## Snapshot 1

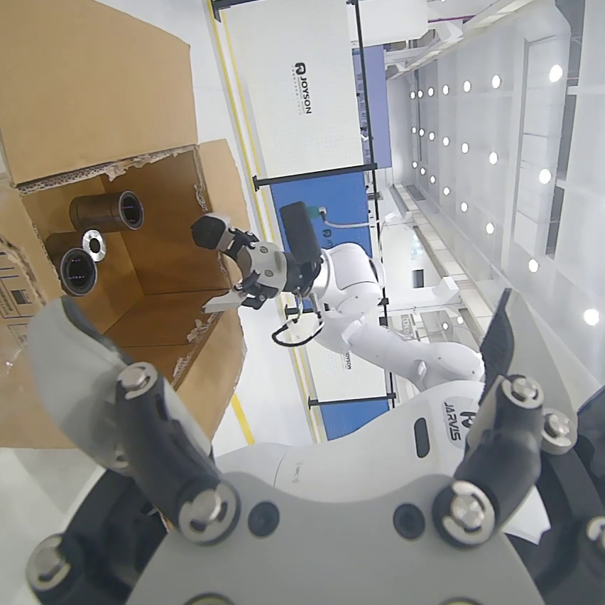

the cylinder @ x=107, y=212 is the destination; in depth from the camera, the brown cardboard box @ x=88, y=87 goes farther
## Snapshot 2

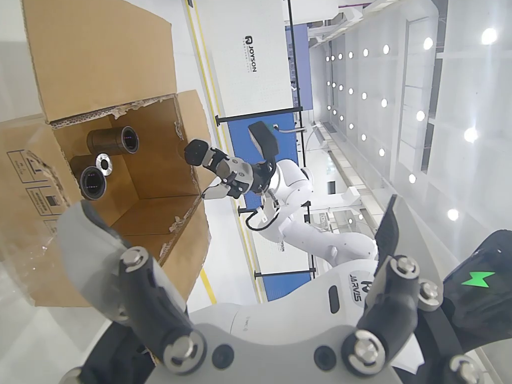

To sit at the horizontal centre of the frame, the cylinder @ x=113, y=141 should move right.
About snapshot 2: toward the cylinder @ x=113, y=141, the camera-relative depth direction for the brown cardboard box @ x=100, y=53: farther
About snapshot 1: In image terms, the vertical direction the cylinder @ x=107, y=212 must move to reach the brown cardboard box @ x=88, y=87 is up.
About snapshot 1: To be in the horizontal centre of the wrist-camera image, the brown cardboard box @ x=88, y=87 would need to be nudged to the right.
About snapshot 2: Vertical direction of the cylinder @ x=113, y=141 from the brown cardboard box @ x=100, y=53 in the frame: down
